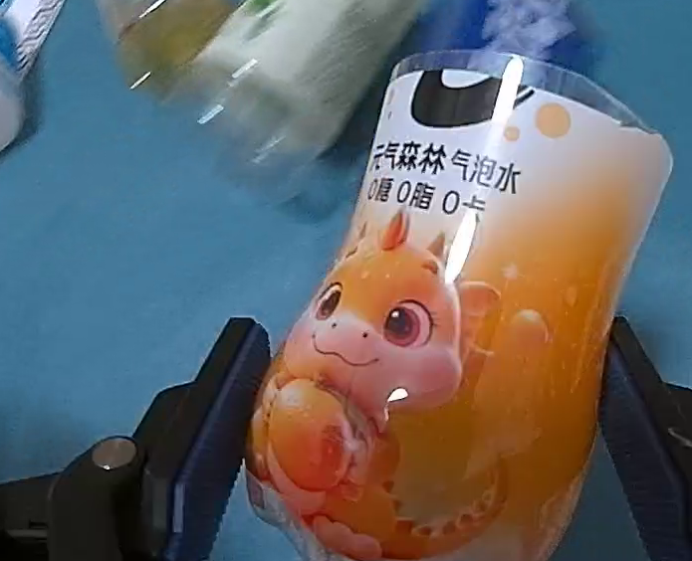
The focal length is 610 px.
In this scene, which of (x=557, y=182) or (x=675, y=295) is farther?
(x=675, y=295)

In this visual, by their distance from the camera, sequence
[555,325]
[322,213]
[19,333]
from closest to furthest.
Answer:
[555,325]
[322,213]
[19,333]

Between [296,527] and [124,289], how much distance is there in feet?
0.65

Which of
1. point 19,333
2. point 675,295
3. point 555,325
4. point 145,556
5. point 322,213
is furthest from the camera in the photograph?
point 19,333

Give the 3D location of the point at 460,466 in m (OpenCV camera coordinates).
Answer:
(0.016, 0.027, 0.084)

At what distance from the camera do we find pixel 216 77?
21.0 centimetres

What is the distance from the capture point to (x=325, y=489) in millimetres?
84

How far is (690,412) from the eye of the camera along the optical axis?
0.08 metres

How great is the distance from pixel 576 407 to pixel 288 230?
17.0 centimetres

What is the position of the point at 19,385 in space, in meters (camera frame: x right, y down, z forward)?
(-0.157, 0.056, 0.262)

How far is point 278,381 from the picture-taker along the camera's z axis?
96 millimetres

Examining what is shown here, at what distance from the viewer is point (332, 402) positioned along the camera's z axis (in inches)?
3.44

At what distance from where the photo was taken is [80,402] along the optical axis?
24.9 cm

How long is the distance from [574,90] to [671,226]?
0.14 meters

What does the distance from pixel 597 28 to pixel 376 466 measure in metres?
0.23

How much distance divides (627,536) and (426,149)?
0.512 ft

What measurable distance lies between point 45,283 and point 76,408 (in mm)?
66

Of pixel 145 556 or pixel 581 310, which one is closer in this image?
pixel 145 556

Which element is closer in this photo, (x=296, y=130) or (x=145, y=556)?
(x=145, y=556)

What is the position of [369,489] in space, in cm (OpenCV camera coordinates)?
(0.3, 3.0, 8.3)

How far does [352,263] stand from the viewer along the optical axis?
0.317 ft

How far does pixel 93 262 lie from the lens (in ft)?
0.89

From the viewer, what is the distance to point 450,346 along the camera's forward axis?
0.09 meters
